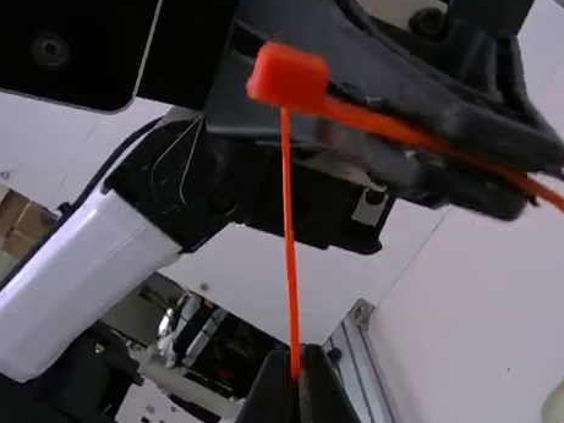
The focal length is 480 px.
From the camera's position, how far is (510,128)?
0.177 ft

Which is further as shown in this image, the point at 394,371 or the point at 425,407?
the point at 394,371

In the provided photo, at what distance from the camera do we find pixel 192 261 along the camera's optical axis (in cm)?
88.1

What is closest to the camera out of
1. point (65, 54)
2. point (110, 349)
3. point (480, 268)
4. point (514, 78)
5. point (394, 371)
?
point (514, 78)

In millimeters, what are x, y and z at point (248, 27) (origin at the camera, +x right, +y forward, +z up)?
(-7, 108, 42)

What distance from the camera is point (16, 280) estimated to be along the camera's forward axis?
308 millimetres

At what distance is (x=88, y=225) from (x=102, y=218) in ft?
0.041

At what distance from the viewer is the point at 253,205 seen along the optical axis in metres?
0.136

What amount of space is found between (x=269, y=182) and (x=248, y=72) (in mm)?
37

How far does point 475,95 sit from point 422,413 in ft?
2.188

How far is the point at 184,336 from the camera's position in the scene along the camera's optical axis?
1.875m

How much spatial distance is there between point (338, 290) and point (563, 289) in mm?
423

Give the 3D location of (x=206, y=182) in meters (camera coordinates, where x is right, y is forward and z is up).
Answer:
(-0.020, 0.130, 0.008)

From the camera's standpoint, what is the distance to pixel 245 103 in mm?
104

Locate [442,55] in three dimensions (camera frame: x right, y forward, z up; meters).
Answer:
(0.037, 0.107, 0.036)

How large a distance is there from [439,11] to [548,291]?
21.76 inches

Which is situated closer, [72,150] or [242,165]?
[242,165]

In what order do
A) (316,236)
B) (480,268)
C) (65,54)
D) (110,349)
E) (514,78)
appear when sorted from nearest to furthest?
1. (514,78)
2. (65,54)
3. (316,236)
4. (110,349)
5. (480,268)

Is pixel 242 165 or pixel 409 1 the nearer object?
pixel 409 1

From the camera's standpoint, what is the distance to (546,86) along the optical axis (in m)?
0.800

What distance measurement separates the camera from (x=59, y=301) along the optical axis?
0.979 feet

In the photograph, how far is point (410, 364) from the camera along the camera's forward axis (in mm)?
724

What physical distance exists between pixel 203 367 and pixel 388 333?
1293 mm
